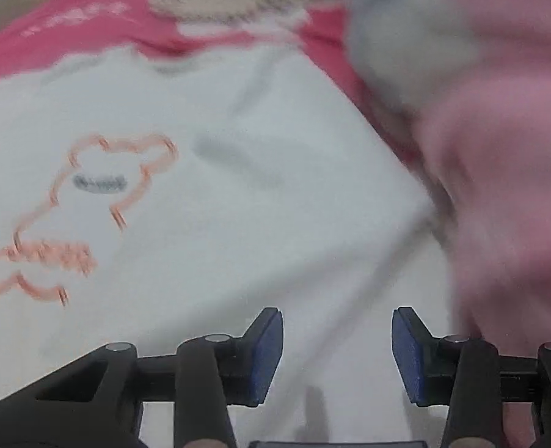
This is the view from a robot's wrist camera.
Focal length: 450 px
How far away does point [482, 280] sit from the point where this was shot? -> about 16.4 centimeters
For my depth test, please say which of point [488, 186] and point [160, 145] is the farther object. -> point [160, 145]
If I drew a straight line from point [384, 429] to point [488, 186], how long would it be? -> about 12.5 centimeters
checking depth order, point [126, 317] or point [471, 8] nearer the camera? -> point [471, 8]
Give me the depth of point [384, 429]. -> about 20.5 centimeters
Q: distance between point [126, 317] and point [482, 280]? -> about 20.3 centimeters
please estimate depth for point [383, 361] -> about 22.9 centimeters
How much distance lies between point [383, 361] and point [471, 8], point to point? -> about 18.5 centimeters
